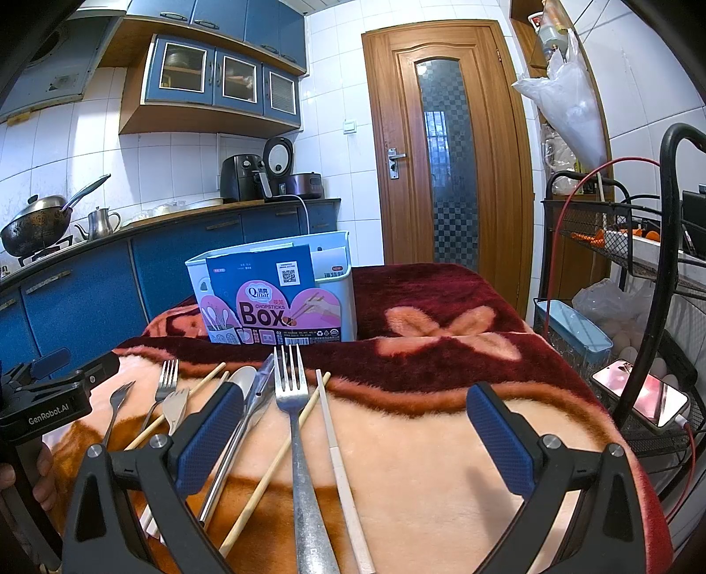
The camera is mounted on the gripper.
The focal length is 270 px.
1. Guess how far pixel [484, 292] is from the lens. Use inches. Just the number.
14.4
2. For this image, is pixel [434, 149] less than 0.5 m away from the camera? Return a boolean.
false
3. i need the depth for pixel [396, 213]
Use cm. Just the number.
144.8
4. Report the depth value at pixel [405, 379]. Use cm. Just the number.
20.9
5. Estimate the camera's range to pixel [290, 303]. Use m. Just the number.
0.264
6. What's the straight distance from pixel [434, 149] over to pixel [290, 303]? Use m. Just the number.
1.369
